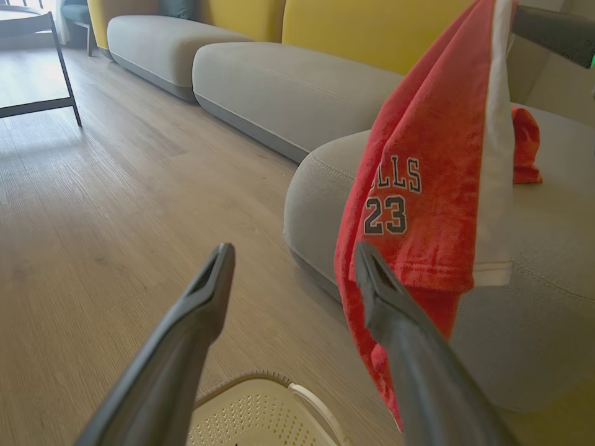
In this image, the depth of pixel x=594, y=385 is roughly 24.4 in.
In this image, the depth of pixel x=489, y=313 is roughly 16.4 in.
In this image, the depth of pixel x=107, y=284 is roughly 28.3 in.
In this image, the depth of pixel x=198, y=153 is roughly 50.2 in.
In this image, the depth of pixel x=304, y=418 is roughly 16.6 in.
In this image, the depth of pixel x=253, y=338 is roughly 25.5 in.
